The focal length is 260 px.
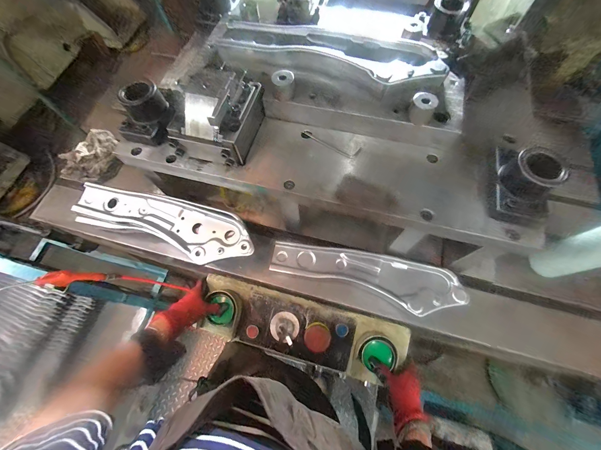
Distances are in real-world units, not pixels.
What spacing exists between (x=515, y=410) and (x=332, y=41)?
1957 mm

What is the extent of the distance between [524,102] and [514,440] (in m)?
1.592

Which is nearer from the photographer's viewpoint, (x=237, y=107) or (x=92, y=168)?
(x=237, y=107)

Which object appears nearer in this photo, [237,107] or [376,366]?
[237,107]

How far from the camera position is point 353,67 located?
0.460 metres

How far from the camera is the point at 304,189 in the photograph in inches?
18.57

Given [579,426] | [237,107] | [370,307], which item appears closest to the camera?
[237,107]

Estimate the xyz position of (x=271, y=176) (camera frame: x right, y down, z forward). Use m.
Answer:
(-0.054, -0.091, 0.483)

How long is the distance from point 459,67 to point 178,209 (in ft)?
2.135

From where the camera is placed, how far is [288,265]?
2.032ft

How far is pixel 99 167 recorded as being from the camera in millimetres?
750

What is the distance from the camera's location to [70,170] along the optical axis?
753mm

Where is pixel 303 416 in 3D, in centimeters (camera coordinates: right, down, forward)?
(0.3, 20.4, 27.3)

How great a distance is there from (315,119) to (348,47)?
0.171 metres

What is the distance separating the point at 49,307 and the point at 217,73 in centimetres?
95.6

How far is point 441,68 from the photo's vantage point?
46.7 cm

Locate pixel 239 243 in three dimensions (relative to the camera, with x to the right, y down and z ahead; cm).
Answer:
(-13.0, 3.9, 54.9)

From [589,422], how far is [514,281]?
1038 millimetres

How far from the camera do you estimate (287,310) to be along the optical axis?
2.015 feet

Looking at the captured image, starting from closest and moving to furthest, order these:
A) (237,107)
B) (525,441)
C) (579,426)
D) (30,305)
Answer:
1. (237,107)
2. (30,305)
3. (579,426)
4. (525,441)

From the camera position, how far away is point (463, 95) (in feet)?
1.544

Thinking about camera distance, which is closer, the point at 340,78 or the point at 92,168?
the point at 340,78

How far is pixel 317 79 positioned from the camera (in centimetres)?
47.3
